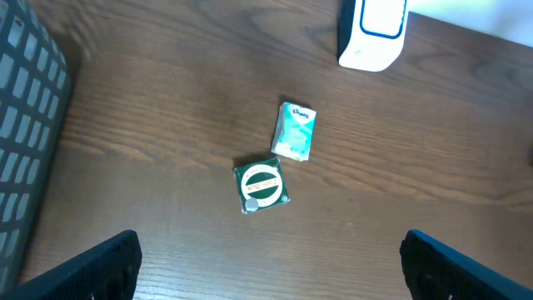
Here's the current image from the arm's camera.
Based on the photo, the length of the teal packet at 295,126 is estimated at 7.6 cm.
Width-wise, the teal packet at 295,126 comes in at 5.3 cm.
